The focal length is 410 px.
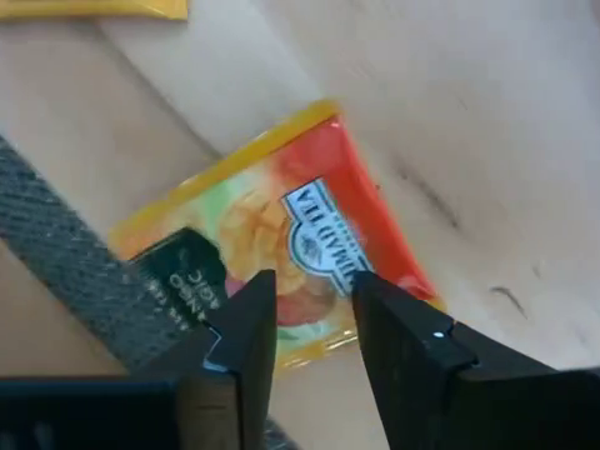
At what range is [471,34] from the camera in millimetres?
90

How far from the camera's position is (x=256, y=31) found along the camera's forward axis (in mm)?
99

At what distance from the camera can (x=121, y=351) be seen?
14.5cm

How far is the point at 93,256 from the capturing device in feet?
0.44

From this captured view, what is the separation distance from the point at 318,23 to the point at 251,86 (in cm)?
2.2

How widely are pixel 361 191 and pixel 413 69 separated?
3.1 cm

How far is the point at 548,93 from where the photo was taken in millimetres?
91

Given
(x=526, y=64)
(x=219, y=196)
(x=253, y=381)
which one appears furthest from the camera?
(x=219, y=196)

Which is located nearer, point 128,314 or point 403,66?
point 403,66

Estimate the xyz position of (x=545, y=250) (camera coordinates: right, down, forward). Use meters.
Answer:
(0.060, 0.006, 0.102)

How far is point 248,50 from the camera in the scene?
101 mm

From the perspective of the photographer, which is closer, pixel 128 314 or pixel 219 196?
pixel 219 196

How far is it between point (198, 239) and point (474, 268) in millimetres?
75

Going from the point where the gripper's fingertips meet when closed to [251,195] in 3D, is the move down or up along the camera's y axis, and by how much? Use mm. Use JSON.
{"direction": "up", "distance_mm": 26}

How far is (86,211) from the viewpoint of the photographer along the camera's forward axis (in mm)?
129

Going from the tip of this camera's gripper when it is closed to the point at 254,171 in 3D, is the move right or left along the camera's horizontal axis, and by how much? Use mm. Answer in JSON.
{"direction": "left", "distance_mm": 18}

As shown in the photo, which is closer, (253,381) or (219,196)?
(253,381)

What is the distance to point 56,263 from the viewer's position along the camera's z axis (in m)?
0.14

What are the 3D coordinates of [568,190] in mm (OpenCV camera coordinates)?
(62, -8, 97)

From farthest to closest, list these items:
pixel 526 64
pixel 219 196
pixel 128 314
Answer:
pixel 128 314
pixel 219 196
pixel 526 64

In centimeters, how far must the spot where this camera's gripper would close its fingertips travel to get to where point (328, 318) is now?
1.1

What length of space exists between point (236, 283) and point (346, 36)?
71mm

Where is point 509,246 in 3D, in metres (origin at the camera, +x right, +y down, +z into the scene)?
(0.052, 0.005, 0.104)

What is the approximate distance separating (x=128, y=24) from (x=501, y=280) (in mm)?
118

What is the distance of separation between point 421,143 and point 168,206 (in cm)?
7.1

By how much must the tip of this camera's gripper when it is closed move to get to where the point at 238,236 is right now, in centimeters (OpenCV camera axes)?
(-2.4, -1.5, 0.3)

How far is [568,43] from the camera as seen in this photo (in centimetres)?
8.7
